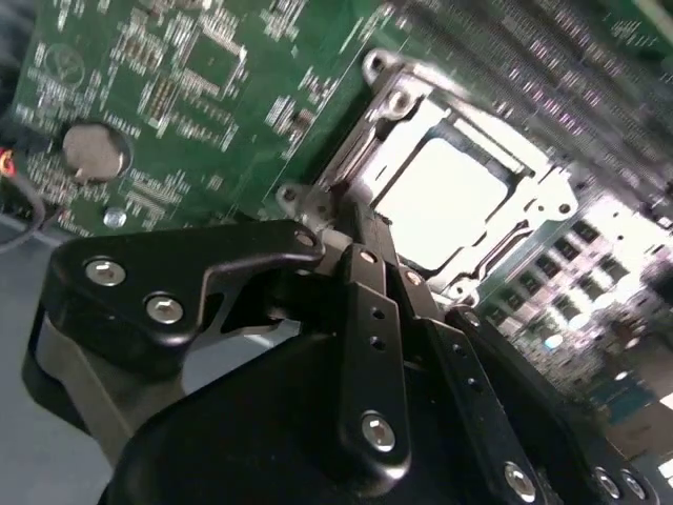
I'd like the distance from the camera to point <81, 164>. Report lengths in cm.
14.8

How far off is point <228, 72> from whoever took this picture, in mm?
139

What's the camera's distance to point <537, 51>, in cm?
13.5

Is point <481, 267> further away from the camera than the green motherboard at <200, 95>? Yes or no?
yes

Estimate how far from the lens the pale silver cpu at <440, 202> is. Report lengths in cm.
15.6

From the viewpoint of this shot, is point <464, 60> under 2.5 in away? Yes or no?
no

